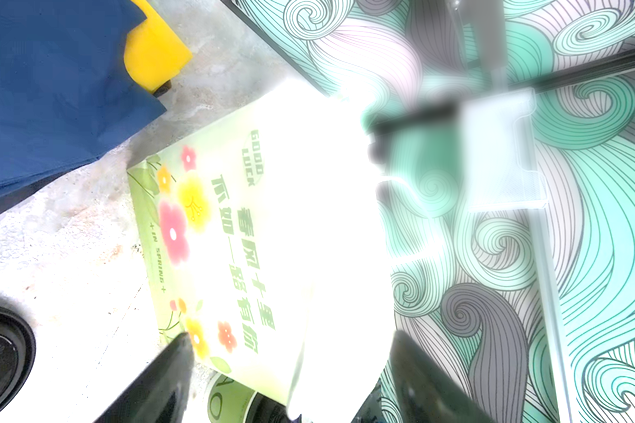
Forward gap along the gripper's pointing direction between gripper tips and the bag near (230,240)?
107 mm
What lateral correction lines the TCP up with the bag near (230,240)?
left by 45 mm
